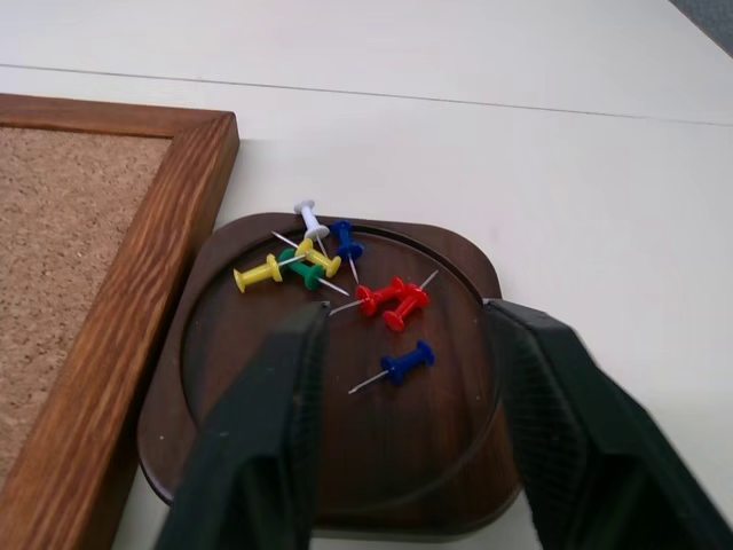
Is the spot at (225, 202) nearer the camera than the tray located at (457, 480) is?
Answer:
Nope
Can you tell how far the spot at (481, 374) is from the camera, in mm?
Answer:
Somewhere near 129 mm.
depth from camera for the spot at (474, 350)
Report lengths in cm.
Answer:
Estimated at 13.5 cm.
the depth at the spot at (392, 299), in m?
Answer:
Somewhere near 0.145 m.
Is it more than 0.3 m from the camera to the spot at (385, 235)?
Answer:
Nope
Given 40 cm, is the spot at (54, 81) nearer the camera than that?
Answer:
Yep
